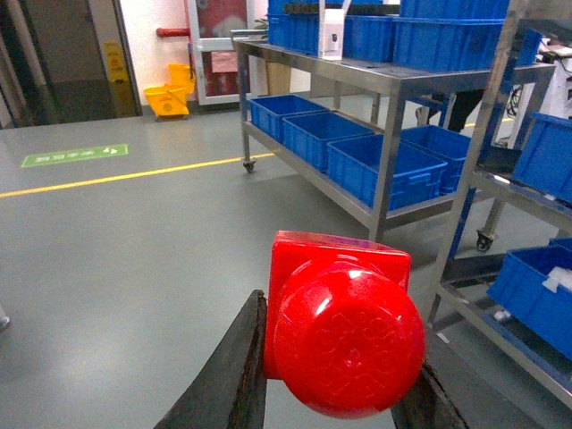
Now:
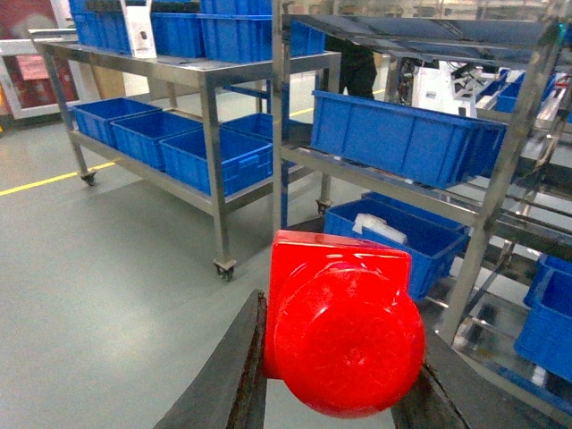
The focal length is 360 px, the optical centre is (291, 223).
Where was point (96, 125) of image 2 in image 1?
[268, 119]
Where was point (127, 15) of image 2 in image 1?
[324, 18]
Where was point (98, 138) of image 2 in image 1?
[267, 131]
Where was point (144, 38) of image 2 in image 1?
[334, 41]
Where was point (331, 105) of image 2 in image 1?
[555, 133]
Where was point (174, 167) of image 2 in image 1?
[337, 171]
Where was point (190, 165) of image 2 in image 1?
[355, 172]
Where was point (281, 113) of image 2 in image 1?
[485, 133]
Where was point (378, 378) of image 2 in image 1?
on the gripper
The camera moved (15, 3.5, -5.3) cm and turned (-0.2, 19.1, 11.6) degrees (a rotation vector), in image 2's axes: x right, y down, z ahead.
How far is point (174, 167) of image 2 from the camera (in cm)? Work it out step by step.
Match in image 1: (337, 171)
Lens distortion: small
Corrected for the turn = (337, 171) rotated by (0.2, -19.1, -11.6) degrees = (205, 173)
Shift in x = 205 − 174 = 31 px
Pixels from centre = 205 − 291 = -86 px
Depth = (focal length × move right − pixels from centre × move ahead) ÷ shift = (360 × 15 − (-86) × (-5.3)) ÷ 31 = (5400 − 455.8) ÷ 31 = 4944.2 ÷ 31 = 159.5 cm
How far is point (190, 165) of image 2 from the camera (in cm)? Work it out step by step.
Match in image 1: (355, 172)
Lens distortion: small
Corrected for the turn = (355, 172) rotated by (0.2, -19.1, -11.6) degrees = (223, 171)
Shift in x = 223 − 190 = 33 px
Pixels from centre = 223 − 291 = -68 px
Depth = (focal length × move right − pixels from centre × move ahead) ÷ shift = (360 × 15 − (-68) × (-5.3)) ÷ 33 = (5400 − 360.4) ÷ 33 = 5039.6 ÷ 33 = 152.7 cm
